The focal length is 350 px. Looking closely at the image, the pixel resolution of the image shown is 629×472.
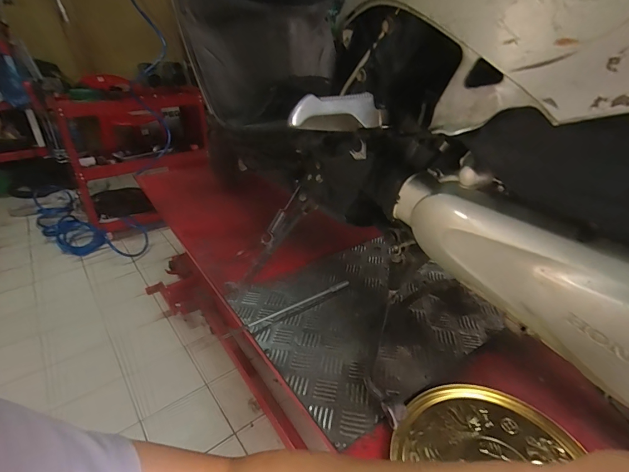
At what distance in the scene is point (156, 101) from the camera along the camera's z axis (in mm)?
1585

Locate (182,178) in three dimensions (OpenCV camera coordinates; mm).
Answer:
(-489, -211, 1285)

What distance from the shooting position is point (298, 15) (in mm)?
822

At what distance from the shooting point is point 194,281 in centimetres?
134.4

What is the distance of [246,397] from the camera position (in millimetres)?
1059

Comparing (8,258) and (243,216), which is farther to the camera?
(8,258)

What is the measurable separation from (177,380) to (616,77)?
1211 millimetres

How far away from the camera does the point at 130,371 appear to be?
1.105 m

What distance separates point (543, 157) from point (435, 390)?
1.249 feet

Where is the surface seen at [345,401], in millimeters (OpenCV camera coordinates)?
(48, 254, 534)

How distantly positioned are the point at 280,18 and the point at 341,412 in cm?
84.4

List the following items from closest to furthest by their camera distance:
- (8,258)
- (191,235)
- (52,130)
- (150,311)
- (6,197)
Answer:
(191,235)
(150,311)
(8,258)
(6,197)
(52,130)

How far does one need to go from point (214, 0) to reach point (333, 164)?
1.572 ft

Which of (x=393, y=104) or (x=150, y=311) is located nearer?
(x=393, y=104)

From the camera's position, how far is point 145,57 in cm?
196.7

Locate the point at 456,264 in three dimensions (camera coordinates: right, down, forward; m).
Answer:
(0.176, 0.036, 0.432)

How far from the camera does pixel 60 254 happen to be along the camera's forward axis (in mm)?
1569

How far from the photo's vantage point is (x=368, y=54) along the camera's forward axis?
0.471 m

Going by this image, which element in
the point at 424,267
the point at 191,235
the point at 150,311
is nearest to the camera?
the point at 424,267

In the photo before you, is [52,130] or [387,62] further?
[52,130]

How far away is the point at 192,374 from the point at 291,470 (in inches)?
37.97

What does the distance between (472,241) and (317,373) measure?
0.335 m

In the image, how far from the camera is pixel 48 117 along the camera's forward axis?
79.18 inches
